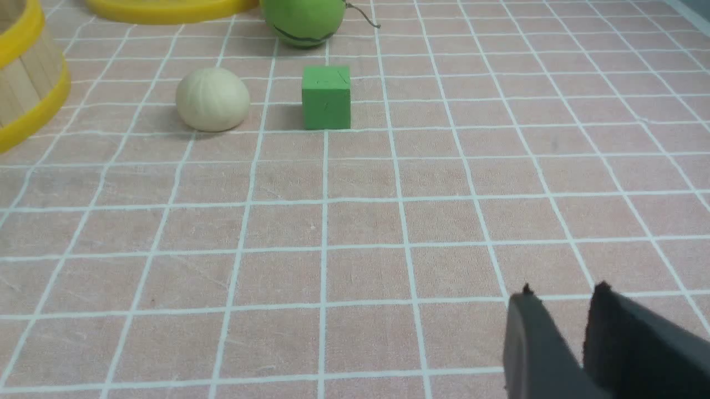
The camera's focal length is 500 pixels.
Could you check if the spot at 392,264 is closer to the camera than 15 cm? Return a boolean.
Answer:
false
the camera and the spot at 662,71 less than 60 cm apart? Return a boolean.
Answer:
true
How far away does the spot at 9,274 sit from the point where this was shot? Tell me briefly.
Answer:
Depth: 27.8 cm.
Range to the spot at 347,199? Tell me briefly.
Answer:
32.4 cm, roughly.
Is the spot at 422,73 less than 72 cm out from the lens? Return a boolean.
Answer:
true
Please determine whether the spot at 340,170 is closer to the camera than the spot at 513,316. Return a boolean.
Answer:
false
What is the true 3D distance from the spot at 340,170 to the spot at 513,316? Tell me briefly.
Answer:
Estimated: 25.4 cm.
